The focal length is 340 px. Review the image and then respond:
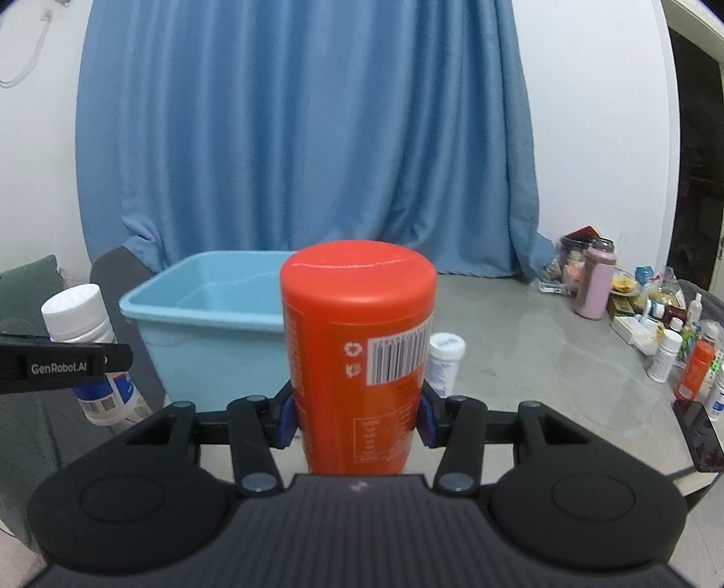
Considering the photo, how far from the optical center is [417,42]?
66.3cm

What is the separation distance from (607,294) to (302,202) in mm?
820

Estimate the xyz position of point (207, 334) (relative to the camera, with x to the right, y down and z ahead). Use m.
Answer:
(-0.146, 0.027, 0.299)

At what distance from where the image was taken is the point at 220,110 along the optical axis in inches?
31.36

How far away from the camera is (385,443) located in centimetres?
9.9

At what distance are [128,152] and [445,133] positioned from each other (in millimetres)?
949

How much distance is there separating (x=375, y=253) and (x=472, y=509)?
7.0 cm

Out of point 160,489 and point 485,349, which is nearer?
point 160,489

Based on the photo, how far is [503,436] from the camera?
0.293 ft

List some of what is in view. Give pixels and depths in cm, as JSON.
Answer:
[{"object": "small white bottle", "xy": [446, 362], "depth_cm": 40.9}, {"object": "orange canister", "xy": [358, 344], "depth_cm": 8.0}, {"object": "tub", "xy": [204, 321], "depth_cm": 28.3}, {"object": "pink flask", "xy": [595, 281], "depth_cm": 62.4}]

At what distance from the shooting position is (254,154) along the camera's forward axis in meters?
0.857

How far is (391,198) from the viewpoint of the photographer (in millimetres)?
828

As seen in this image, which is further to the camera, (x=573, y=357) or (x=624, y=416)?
(x=573, y=357)

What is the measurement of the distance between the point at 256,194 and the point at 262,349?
73.6 centimetres

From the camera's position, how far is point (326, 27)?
67.3cm

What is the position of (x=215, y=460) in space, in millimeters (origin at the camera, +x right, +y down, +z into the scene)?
(-170, 181, 340)

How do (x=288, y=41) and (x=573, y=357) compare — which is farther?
(x=288, y=41)

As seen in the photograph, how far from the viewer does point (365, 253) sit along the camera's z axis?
3.75 inches
